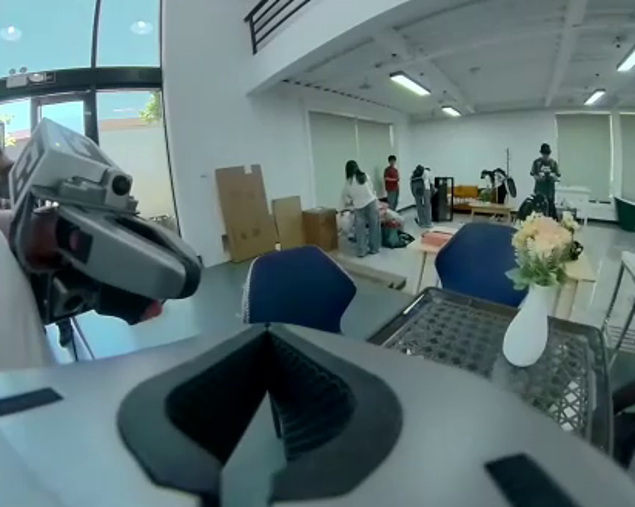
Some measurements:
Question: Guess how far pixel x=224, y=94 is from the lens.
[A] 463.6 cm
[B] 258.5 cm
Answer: [B]

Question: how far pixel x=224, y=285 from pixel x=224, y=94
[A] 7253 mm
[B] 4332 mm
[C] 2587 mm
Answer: [C]

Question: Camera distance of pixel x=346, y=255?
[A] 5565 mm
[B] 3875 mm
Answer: [B]

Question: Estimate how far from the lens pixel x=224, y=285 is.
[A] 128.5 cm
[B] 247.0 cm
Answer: [B]

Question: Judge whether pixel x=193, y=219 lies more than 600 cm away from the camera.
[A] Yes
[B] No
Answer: [B]

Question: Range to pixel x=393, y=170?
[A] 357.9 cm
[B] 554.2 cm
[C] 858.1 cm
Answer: [B]

